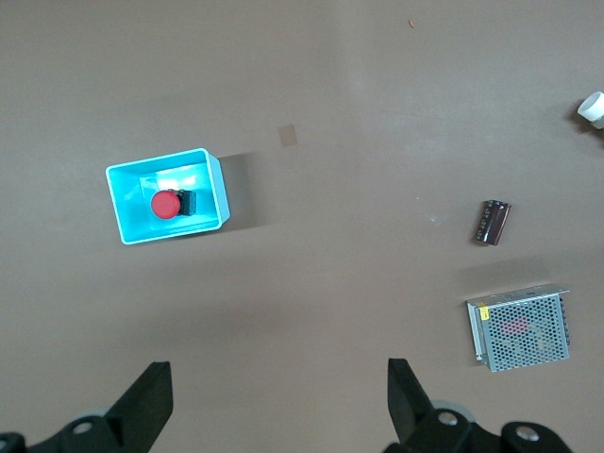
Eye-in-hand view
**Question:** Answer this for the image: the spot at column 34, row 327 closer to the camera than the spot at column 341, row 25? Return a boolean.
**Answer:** False

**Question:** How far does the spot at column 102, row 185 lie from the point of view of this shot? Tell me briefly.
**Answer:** The spot at column 102, row 185 sits about 22.4 in away.

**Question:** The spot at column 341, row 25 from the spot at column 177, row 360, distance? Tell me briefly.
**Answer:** I'd say 22.5 in.

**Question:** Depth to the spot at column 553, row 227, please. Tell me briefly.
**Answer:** It's about 20.8 in away.

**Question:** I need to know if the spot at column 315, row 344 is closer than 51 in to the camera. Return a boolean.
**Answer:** True

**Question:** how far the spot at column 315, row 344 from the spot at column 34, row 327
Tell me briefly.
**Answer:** Somewhere around 18.5 in.

